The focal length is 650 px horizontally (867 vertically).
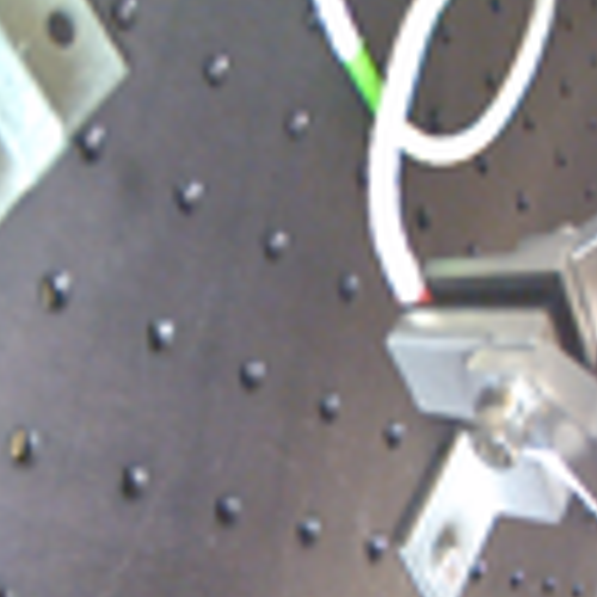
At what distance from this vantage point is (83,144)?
5.14 inches

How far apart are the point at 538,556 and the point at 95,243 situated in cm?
18.3

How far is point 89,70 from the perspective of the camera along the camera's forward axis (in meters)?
0.129

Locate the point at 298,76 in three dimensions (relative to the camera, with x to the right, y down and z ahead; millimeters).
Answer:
(0, -44, 166)

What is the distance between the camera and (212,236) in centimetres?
14.9

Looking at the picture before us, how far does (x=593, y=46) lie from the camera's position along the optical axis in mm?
272

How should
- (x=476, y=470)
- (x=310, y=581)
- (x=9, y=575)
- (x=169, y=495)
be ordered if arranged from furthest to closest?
(x=476, y=470) → (x=310, y=581) → (x=169, y=495) → (x=9, y=575)

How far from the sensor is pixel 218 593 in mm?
145

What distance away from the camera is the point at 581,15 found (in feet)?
0.874

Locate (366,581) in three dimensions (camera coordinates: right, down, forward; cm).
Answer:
(1.9, 5.9, 17.3)

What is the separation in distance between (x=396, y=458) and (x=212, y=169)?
8.2 centimetres

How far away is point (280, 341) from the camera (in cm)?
15.9

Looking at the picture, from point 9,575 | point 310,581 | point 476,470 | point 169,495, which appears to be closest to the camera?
point 9,575

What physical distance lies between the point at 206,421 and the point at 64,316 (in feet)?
0.123

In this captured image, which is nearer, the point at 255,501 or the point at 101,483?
the point at 101,483

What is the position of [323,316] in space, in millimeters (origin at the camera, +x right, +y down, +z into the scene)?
(6, 4, 167)

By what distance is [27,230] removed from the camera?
0.122 meters

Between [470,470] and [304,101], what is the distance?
0.326ft

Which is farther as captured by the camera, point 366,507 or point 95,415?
point 366,507

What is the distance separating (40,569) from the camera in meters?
0.120

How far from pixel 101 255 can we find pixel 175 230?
18 mm

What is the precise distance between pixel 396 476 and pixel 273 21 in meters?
0.100
